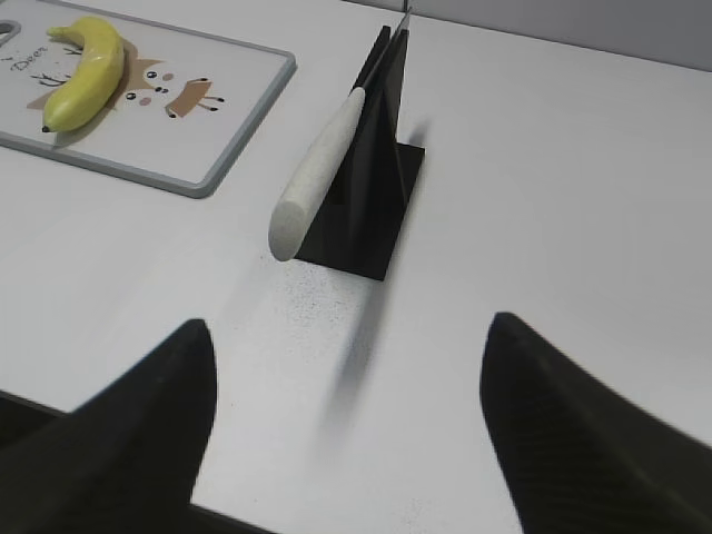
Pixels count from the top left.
[request] Is the spot at pixel 71,275 nearer to the camera than the spot at pixel 503,147, or the other way round?
[reply] the spot at pixel 71,275
[request] please estimate depth for the spot at pixel 669,319
[reply] 16.0 inches
[request] How much depth separates the spot at pixel 552,476 from the spot at pixel 436,339?
[reply] 12.0 inches
[request] If I'm looking through this camera, how far away is the spot at pixel 334,17?
[reply] 25.4 inches
[request] Please report the distance between the lens and the spot at pixel 551,37.
[reply] 25.1 inches
